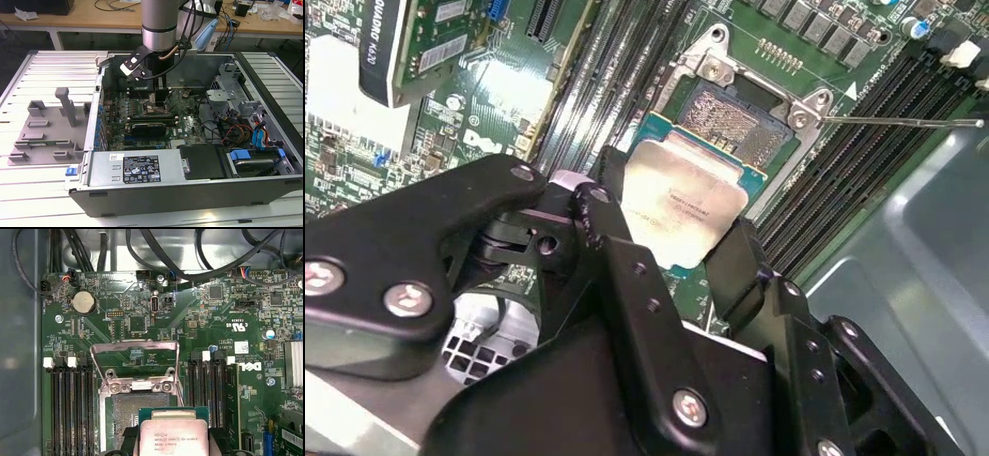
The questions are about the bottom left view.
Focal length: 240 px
Prompt: Of the two, the coin battery at (x=84, y=302) and the cpu at (x=170, y=451), which is closest to the camera?
Response: The cpu.

Prompt: Point (x=163, y=443) and point (x=123, y=379): which is further from the camera?
Response: Point (x=123, y=379).

Prompt: Tell me the distance between the camera and point (x=226, y=387).
Response: Around 20.9 cm.

Prompt: So how far away from us is point (x=185, y=233) in this picture?
Response: Around 24.2 cm.

Prompt: what depth is point (x=216, y=248) at
Response: Around 24.0 cm.

Prompt: Let me know the depth of point (x=211, y=262).
Response: Around 23.9 cm.

Prompt: What is the true 3D distance from the coin battery at (x=84, y=302) to the cpu at (x=170, y=451)?
Response: Around 14.7 cm.

